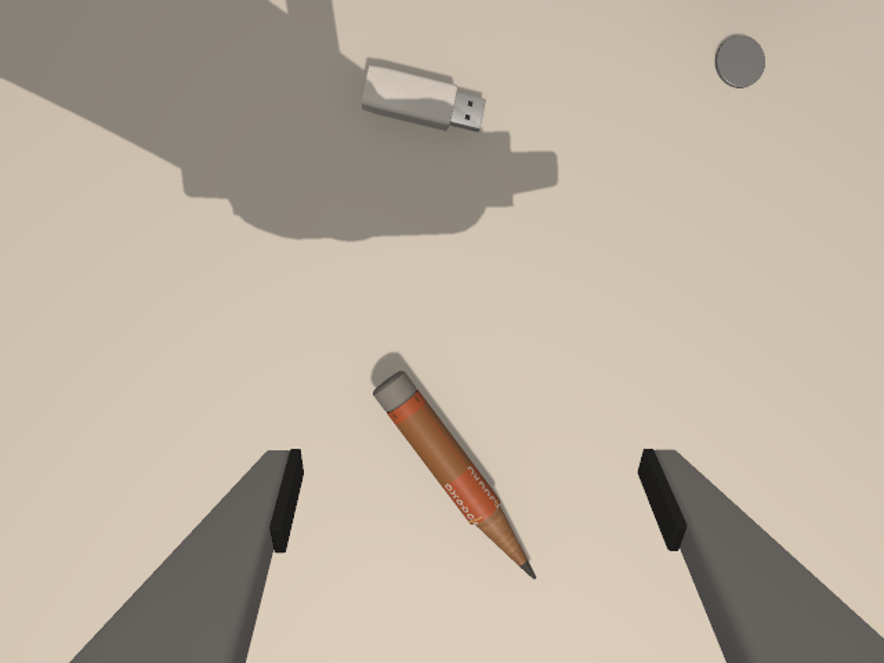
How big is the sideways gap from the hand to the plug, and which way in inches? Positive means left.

0.5

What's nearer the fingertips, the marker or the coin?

marker

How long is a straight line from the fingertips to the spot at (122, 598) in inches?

7.2

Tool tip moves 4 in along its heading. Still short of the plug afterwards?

Yes

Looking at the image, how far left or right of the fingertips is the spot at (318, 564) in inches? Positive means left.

2.1

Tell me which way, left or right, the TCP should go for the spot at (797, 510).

right

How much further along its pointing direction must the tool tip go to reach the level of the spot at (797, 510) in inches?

3.3

